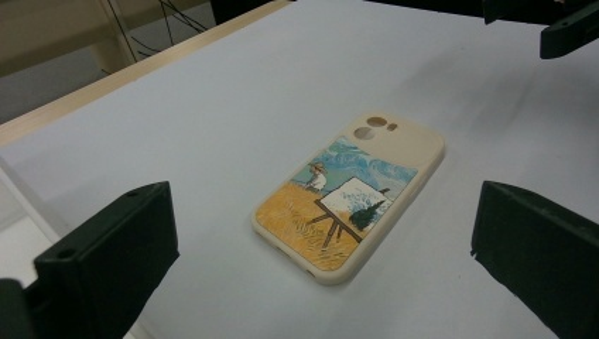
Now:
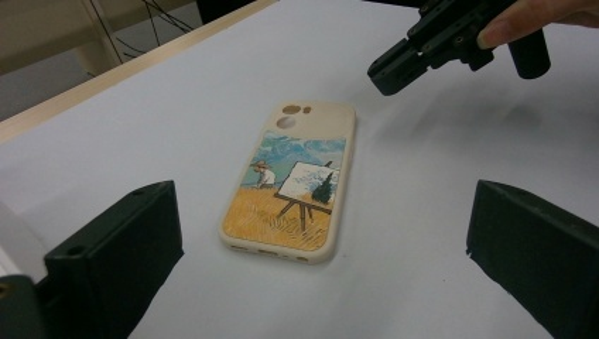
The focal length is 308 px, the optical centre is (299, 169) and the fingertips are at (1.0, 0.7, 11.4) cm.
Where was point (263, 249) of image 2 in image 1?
[280, 247]
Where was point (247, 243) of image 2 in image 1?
[269, 236]
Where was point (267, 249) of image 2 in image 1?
[284, 249]
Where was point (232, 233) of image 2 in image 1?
[261, 221]
